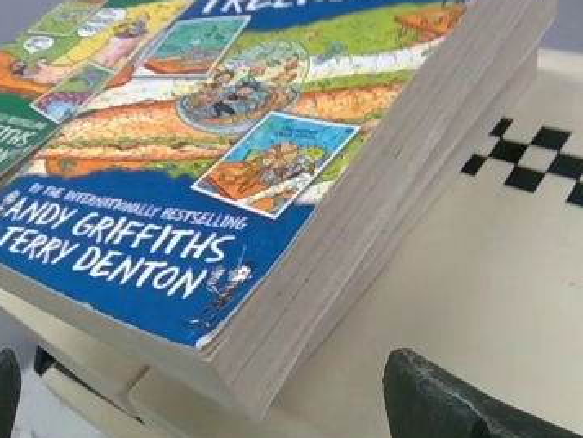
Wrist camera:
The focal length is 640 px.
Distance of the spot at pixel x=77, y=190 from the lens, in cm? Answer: 21.2 cm, roughly.
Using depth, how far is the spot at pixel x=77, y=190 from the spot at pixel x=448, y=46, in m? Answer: It comes to 0.128 m.
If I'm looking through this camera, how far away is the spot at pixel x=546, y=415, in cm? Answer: The spot at pixel x=546, y=415 sits about 20.1 cm away.
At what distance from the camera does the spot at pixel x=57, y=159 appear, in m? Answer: 0.230 m, roughly.
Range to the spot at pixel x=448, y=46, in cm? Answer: It's 21.1 cm away.
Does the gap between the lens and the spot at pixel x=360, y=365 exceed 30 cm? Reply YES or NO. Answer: NO.
